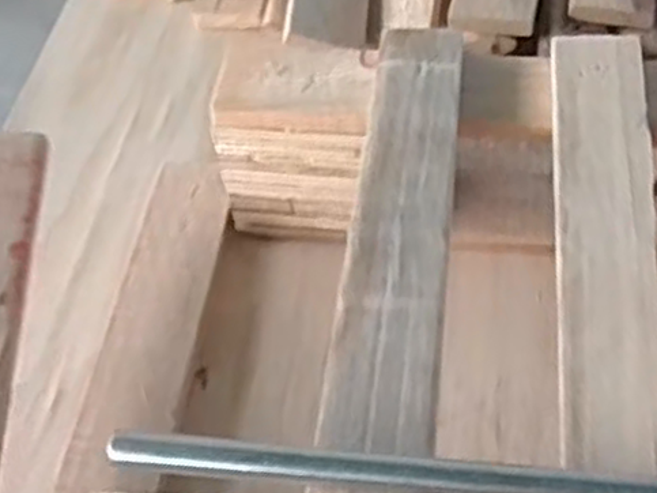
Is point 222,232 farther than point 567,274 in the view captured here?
Yes

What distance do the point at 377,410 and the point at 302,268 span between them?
0.763 feet

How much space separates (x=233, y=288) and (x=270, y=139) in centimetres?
10.8

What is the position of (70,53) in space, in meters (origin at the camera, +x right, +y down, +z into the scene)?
(-0.214, -0.160, 0.788)

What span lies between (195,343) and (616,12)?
366 mm

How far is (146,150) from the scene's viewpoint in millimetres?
721

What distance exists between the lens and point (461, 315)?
1.961 ft

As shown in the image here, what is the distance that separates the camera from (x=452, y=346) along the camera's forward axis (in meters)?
0.589

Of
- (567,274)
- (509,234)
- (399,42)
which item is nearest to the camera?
(567,274)

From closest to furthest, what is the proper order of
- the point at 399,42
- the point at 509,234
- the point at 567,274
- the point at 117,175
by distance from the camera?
the point at 567,274 < the point at 399,42 < the point at 509,234 < the point at 117,175

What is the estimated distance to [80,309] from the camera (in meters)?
0.637

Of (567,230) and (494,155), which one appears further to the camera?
(494,155)

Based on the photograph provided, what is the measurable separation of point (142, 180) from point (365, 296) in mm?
300

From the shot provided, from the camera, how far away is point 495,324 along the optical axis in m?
0.592

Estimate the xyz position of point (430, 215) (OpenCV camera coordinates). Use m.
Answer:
(0.052, -0.016, 0.481)

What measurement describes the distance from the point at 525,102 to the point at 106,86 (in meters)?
0.368

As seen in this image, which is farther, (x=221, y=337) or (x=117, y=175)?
(x=117, y=175)

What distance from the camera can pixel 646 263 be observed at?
44.9 centimetres

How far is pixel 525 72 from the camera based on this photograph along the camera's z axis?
559 mm

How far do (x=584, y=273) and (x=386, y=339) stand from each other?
3.99 inches

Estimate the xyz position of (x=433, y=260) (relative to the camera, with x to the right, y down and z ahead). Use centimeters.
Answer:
(5.2, 0.7, 46.5)

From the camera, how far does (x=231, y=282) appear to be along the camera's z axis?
0.631 meters

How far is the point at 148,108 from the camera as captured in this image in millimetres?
749
